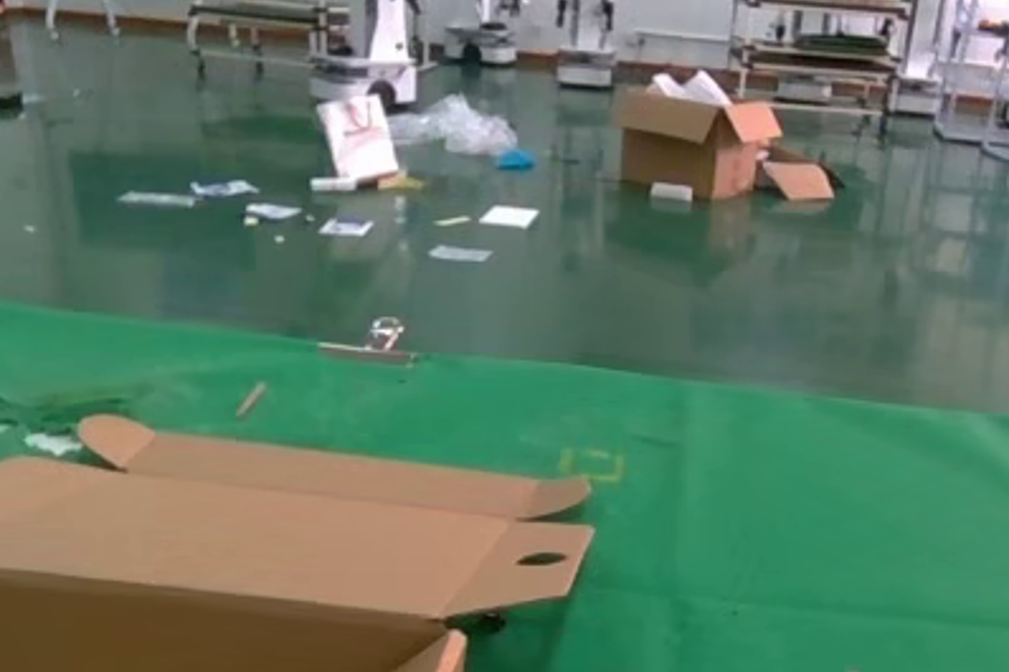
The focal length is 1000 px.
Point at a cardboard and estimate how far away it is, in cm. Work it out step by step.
Pixel: (700, 145)
Endpoints: (623, 140), (757, 153)
Apparent size = √((757 - 623)² + (153 - 140)²) = 135 px
Real size ≈ 57.5 cm
Distance = focal length · real size / apparent size = 1000 · 57.5 / 135 = 425.9 cm
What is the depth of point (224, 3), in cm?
576.2
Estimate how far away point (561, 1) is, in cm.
585.3
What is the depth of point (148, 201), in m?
3.493
